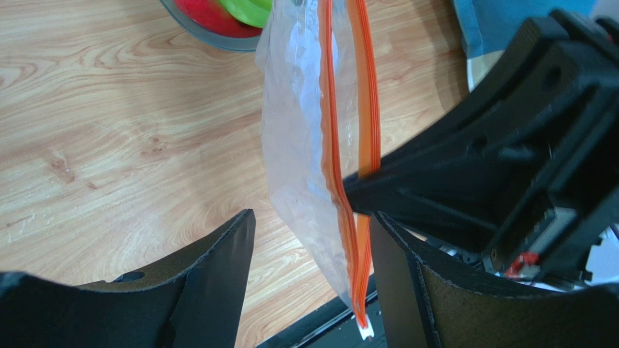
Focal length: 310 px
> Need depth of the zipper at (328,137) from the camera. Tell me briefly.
162 mm from the camera.
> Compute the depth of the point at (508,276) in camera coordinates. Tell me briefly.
Looks like 147 mm.
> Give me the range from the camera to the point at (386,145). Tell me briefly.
Around 458 mm.
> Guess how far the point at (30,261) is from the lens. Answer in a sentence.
The depth is 306 mm.
